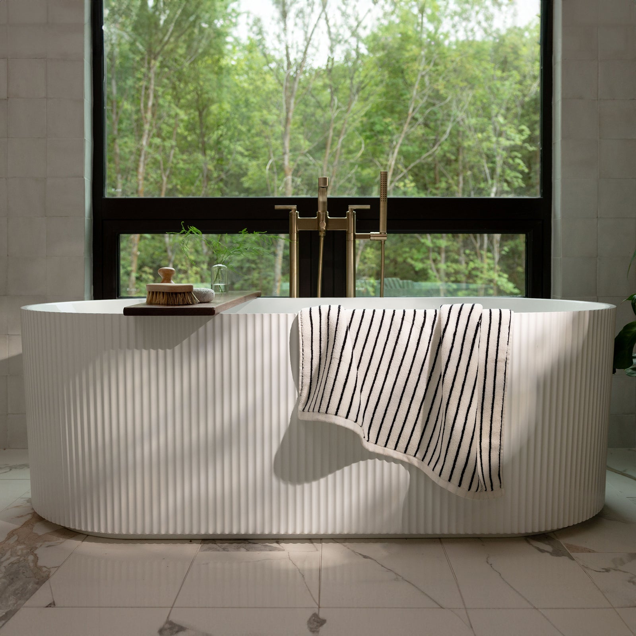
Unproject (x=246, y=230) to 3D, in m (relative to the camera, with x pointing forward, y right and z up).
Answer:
(2.79, -0.32, 0.39)

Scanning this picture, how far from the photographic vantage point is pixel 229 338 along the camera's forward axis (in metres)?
1.63

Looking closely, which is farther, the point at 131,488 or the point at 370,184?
the point at 370,184

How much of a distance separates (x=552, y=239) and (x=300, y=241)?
112 cm

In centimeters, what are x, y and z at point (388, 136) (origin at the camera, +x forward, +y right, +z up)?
(286, 32, 83)

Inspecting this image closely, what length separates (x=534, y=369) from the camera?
1.64 metres

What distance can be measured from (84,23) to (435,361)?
2135mm

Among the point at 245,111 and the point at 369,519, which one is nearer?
the point at 369,519

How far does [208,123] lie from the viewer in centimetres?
282

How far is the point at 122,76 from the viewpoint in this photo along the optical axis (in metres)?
2.82

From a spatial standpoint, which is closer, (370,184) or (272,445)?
(272,445)

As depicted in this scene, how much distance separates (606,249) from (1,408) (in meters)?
2.72

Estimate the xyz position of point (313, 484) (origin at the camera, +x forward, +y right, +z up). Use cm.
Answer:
(166, -1, -44)

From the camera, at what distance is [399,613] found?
1.34 m

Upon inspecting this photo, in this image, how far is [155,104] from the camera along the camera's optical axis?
2828 millimetres

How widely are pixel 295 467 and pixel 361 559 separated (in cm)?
29

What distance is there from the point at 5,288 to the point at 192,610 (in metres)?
1.87

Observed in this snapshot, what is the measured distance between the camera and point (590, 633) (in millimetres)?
1270

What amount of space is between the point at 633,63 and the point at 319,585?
2.46 metres

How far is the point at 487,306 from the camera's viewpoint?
249cm

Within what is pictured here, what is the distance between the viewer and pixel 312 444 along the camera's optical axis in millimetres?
1647
